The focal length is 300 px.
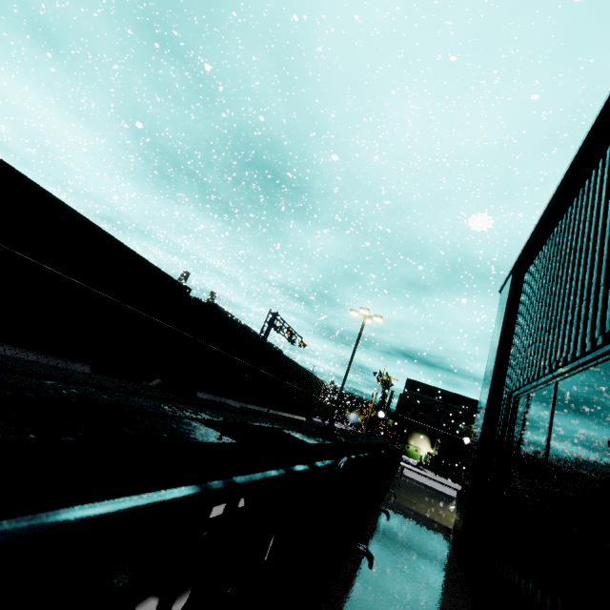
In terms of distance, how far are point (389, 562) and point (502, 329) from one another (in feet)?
14.9

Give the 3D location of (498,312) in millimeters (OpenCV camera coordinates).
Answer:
(4203, 155, 6609)

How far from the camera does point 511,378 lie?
201 inches

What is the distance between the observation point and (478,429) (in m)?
5.54

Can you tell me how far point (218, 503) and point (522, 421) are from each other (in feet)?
17.4

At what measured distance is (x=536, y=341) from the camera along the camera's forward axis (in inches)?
170

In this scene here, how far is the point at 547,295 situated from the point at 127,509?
540 centimetres

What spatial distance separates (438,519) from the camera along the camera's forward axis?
6023 millimetres

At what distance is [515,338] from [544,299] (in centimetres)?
139

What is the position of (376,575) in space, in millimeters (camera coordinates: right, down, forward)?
(640, 2403, 2713)

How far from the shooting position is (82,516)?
0.31 m

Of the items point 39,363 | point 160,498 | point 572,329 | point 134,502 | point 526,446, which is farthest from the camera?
point 526,446

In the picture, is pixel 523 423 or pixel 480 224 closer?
pixel 480 224

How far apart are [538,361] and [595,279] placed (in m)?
1.42

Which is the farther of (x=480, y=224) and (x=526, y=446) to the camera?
(x=526, y=446)

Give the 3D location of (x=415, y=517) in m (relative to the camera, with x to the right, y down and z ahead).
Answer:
(1.97, 3.80, 5.46)

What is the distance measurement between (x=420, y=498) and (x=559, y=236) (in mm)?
6682

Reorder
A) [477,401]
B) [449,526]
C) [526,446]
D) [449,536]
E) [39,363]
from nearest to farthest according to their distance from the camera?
[39,363]
[526,446]
[449,536]
[449,526]
[477,401]

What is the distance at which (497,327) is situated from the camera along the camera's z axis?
20.9ft

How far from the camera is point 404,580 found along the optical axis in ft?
9.24

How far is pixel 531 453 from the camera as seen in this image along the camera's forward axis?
382cm

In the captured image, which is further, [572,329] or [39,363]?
[572,329]

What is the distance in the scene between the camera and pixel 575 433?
2893mm
